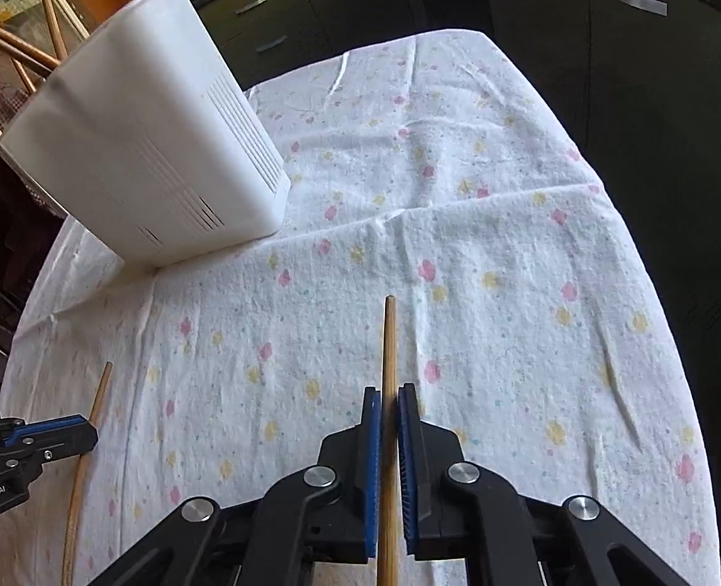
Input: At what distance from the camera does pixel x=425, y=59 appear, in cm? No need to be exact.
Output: 30
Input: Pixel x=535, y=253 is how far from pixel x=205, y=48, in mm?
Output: 192
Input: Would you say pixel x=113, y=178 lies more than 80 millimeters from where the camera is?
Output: Yes.
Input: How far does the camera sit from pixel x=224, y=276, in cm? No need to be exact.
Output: 23
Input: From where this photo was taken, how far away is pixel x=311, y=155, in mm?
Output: 266
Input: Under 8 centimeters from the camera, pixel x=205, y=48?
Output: No.
